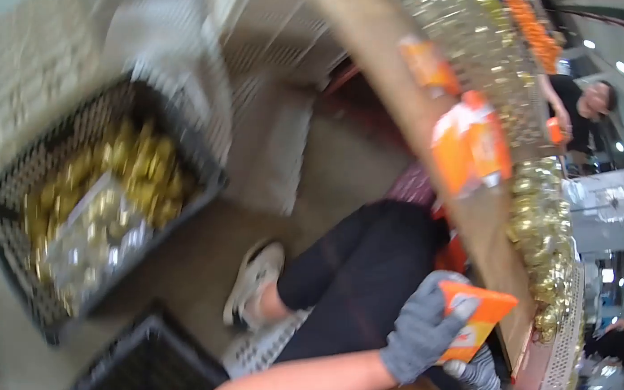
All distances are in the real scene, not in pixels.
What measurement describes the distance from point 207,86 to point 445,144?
1.753ft

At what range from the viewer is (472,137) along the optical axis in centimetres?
34.1

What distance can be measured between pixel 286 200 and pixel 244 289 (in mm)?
272

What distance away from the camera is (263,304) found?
53.1 cm

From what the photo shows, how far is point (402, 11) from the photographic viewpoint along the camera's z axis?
15.89 inches

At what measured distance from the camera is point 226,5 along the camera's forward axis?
0.478 metres

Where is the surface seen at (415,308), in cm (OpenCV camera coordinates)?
(11.4, 12.3, 27.3)

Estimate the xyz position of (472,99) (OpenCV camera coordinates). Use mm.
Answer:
(269, -172, 399)

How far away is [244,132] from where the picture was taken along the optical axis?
74.4 cm

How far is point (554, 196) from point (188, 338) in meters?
1.171

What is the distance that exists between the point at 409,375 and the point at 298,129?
710mm

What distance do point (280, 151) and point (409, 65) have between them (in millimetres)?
471

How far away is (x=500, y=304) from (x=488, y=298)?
0.026 m

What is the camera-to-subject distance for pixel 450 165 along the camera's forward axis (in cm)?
36.3

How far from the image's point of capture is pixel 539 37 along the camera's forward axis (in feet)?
8.452

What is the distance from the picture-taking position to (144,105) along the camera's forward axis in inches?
21.37

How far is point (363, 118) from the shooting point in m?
0.950

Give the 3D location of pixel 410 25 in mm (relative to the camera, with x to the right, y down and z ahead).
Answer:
(169, -312, 410)
